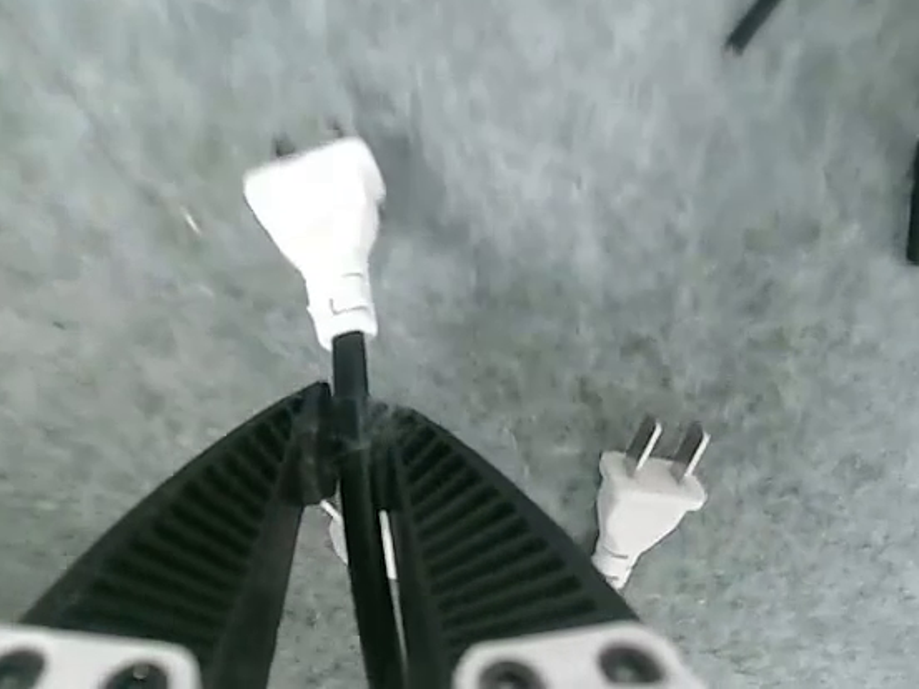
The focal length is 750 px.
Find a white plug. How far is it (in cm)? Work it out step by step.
Pixel: (646, 496)
Edges: (599, 500), (698, 507)
Size in the image = sqrt((698 - 599)^2 + (507 - 500)^2) = 99 px
Physical size: about 2.3 cm
Distance = focal length * physical size / size in the image = 750 * 2.3 / 99 = 17.4 cm
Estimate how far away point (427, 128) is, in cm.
15.3
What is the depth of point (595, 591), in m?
0.081
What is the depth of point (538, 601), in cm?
8.2
